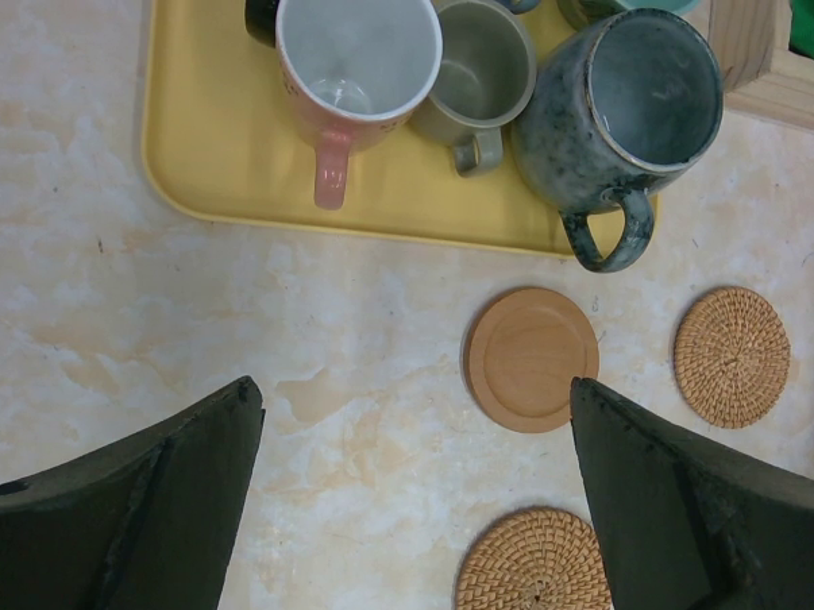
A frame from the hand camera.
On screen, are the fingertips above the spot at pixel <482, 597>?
Yes.

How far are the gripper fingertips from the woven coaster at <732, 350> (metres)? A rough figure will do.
0.31 metres.

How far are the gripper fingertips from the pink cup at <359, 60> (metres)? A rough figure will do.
0.20 metres.

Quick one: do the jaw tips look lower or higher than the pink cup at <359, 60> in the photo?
Lower.

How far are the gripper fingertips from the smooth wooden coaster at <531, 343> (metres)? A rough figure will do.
0.19 metres.

